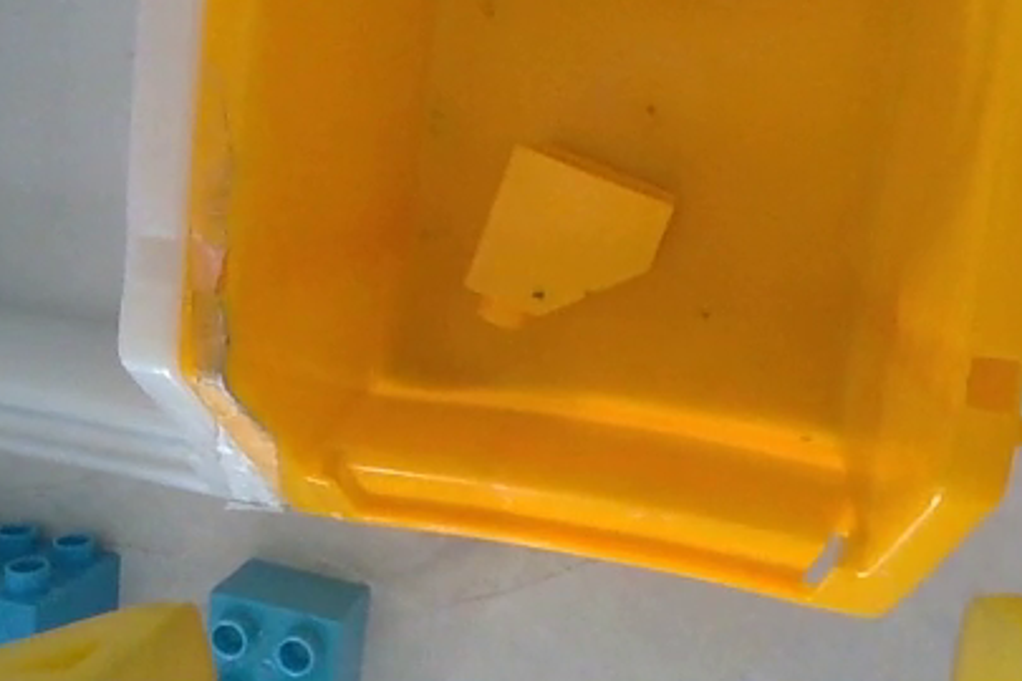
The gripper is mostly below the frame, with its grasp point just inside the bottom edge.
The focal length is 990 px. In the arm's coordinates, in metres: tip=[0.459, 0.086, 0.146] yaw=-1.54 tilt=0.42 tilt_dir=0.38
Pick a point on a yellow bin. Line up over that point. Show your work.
Yellow bin: at (599, 457)
Where the gripper would land: (661, 399)
Error right in the image ≈ -0.010 m
Error up in the image ≈ -0.006 m
Image right, in the arm's axes = (cos(yaw), sin(yaw)) = (cos(-1.54), sin(-1.54)) = (0.031, -1.000)
Image up, in the arm's axes = (-sin(yaw), cos(yaw)) = (1.000, 0.031)
Move = error right × image right + error up × image up = -0.010 × (0.031, -1.000) + (-0.006) × (1.000, 0.031) = (-0.006, 0.010) m
New position = tip + move = (0.459, 0.086) + (-0.006, 0.010) = (0.453, 0.096) m
Length of the move = √((-0.006)² + 0.010²) = 0.012 m
Lined up already (within 0.02 m)? 0.012 < 0.02, so yes
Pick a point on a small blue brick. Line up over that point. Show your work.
Small blue brick: at (286, 649)
Where the gripper would land: (661, 399)
Error right in the image ≈ -0.083 m
Error up in the image ≈ -0.054 m
Image right, in the arm's axes = (cos(yaw), sin(yaw)) = (cos(-1.54), sin(-1.54)) = (0.031, -1.000)
Image up, in the arm's axes = (-sin(yaw), cos(yaw)) = (1.000, 0.031)
Move = error right × image right + error up × image up = -0.083 × (0.031, -1.000) + (-0.054) × (1.000, 0.031) = (-0.057, 0.081) m
New position = tip + move = (0.459, 0.086) + (-0.057, 0.081) = (0.402, 0.167) m
Length of the move = √((-0.057)² + 0.081²) = 0.099 m
Lined up already (within 0.02 m)? 0.099 ≥ 0.02, so no
